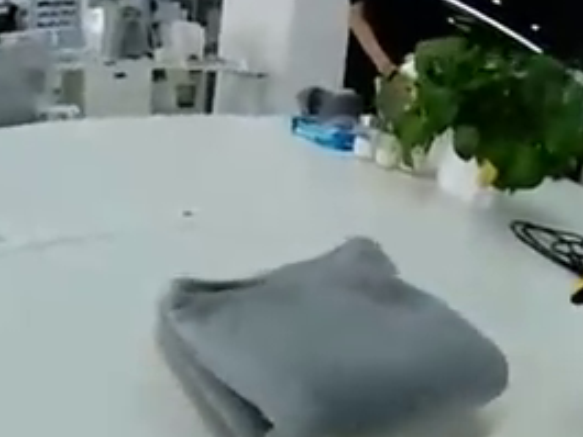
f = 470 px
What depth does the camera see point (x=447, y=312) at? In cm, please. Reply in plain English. It's 29.6 cm away.
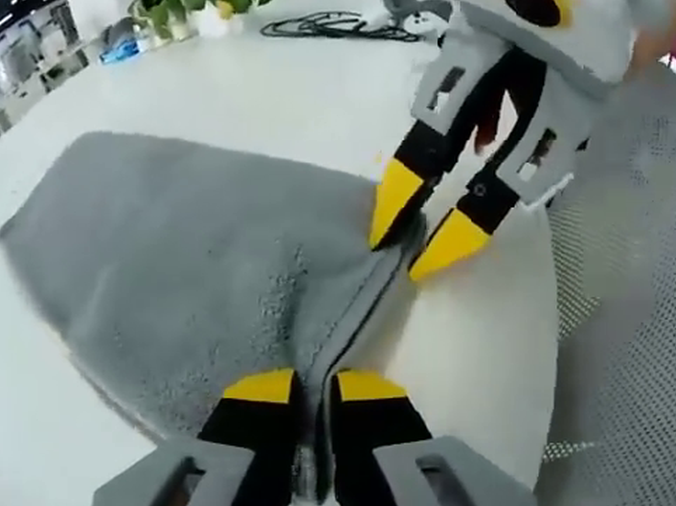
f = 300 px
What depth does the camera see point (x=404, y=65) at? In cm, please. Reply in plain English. It's 34.7 cm away.
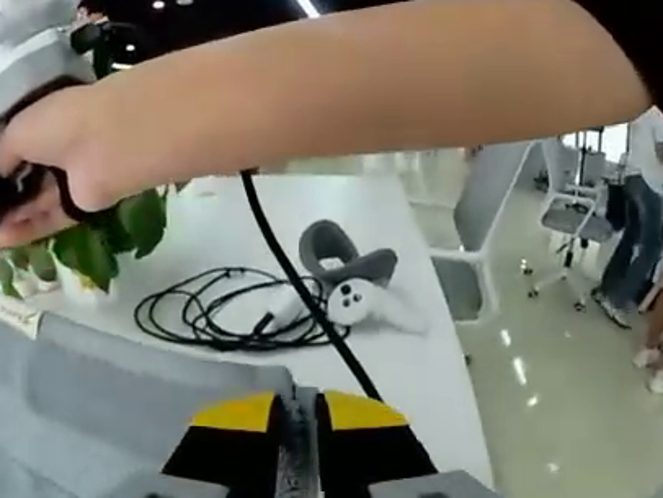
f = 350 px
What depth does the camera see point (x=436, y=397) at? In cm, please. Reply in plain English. It's 33.2 cm away.
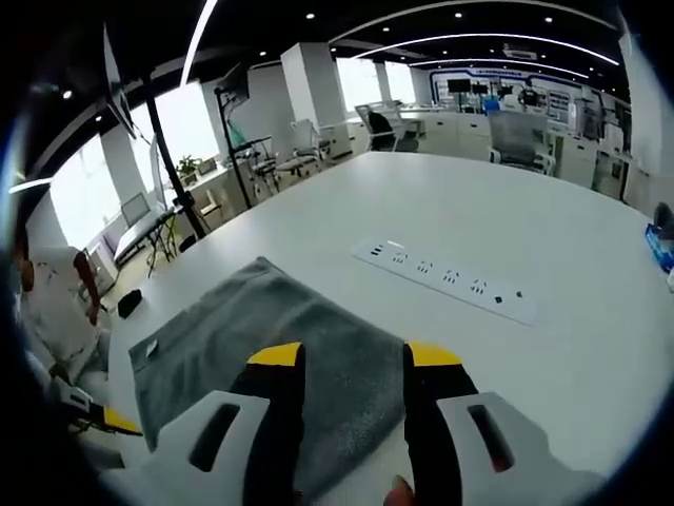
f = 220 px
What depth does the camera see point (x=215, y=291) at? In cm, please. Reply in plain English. It's 35.3 cm away.
